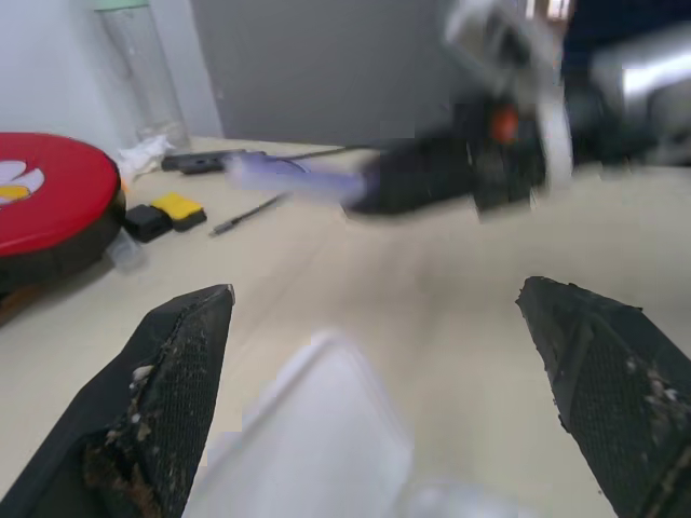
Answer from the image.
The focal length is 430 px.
> How do point (594, 163) and point (346, 350) compare, which is closer to the camera? Answer in a sentence.
In this photo, of point (594, 163) and point (346, 350), the one closer to the camera is point (594, 163).
> i need the depth for point (83, 222)
Answer in a sentence.
The z-distance from the camera to point (83, 222) is 14.8 inches.
> Need to know if point (639, 431) is further from the camera than point (153, 206). (Y/N)
N
